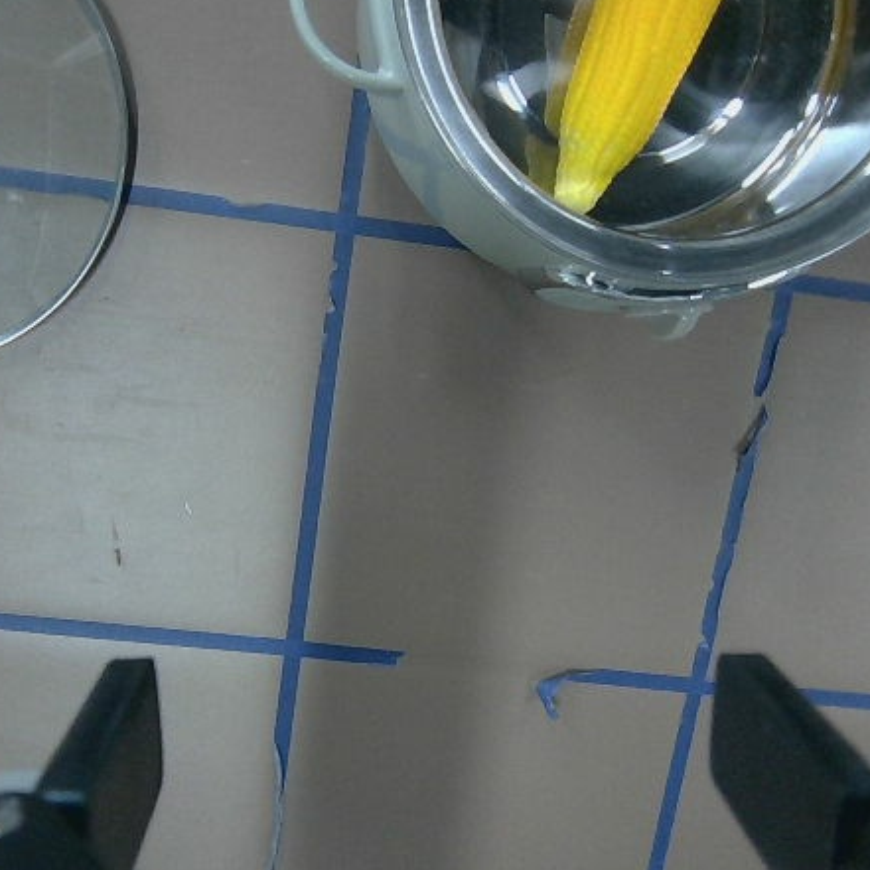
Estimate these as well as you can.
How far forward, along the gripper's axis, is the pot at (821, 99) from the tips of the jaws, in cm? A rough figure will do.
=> 27 cm
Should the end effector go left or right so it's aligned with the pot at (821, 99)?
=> right
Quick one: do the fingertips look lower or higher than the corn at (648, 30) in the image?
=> lower
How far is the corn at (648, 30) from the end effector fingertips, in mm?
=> 324 mm
